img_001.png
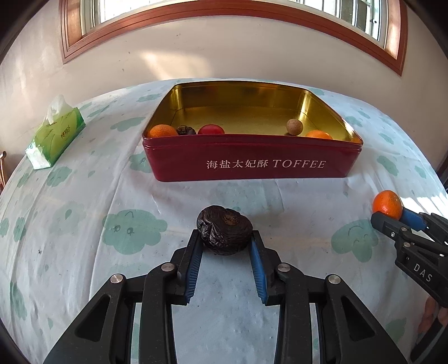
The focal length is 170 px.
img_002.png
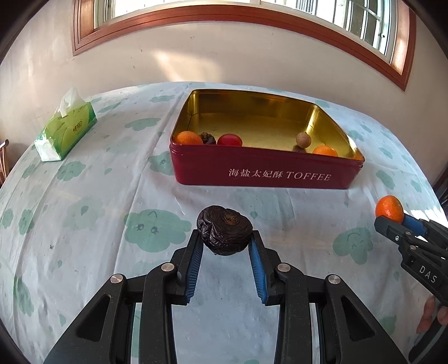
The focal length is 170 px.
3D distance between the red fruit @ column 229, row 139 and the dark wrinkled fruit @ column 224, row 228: 126 millimeters
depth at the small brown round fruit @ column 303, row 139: 231 millimeters
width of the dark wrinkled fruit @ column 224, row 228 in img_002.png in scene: 36 millimeters
